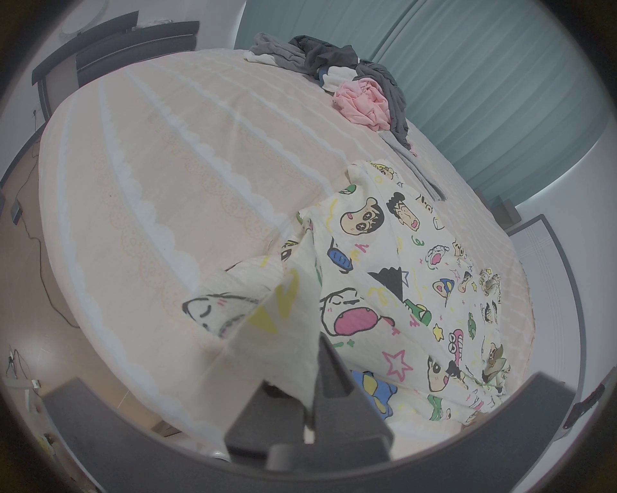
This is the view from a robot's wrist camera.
camera to the surface at column 339, row 324 distance pls
(Unit: inches) Return JSON.
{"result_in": 4.0}
What's the camera depth reading for the surface at column 164, row 307? (Unit: inches) Return JSON.
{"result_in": 3.3}
Which of the surface at column 291, row 181 and the surface at column 392, row 201 is the camera farther from? Return JSON.
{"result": "surface at column 392, row 201"}
Using depth, how far is the surface at column 392, row 201 from the surface at column 164, row 307? (Unit: inches) Return JSON.
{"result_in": 11.0}
The surface at column 336, row 195 closer than 10 inches to the lens? Return JSON.
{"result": true}
